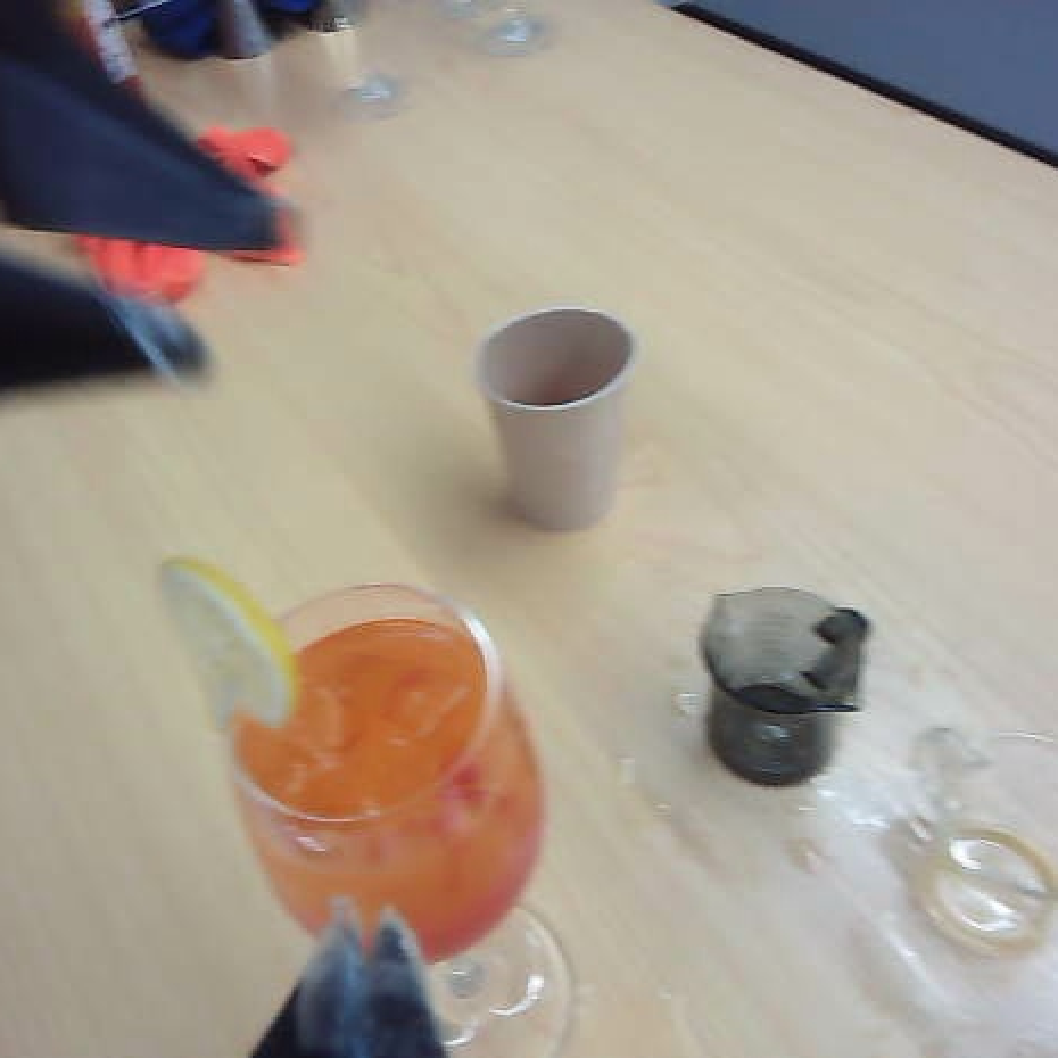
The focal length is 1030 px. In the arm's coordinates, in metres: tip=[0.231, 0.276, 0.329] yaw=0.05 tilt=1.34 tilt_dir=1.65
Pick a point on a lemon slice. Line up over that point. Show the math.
Lemon slice: pixel (249, 665)
Going straight down, the gripper lands: below the image
Error right in the image: about -0.055 m
Error up in the image: about 0.108 m
Image right, in the arm's axes = (cos(yaw), sin(yaw)) = (cos(0.05), sin(0.05)) = (0.999, 0.050)
Image up, in the arm's axes = (-sin(yaw), cos(yaw)) = (-0.050, 0.999)
Move = error right * image right + error up * image up = -0.055 * (0.999, 0.050) + 0.108 * (-0.050, 0.999) = (-0.060, 0.105) m
Goal = tip + move = (0.231, 0.276) + (-0.060, 0.105) = (0.171, 0.381) m
Distance to move = sqrt((-0.060)^2 + 0.105^2) = 0.121 m
Lined up before the move (within 0.02 m)? 0.121 >= 0.02, so no
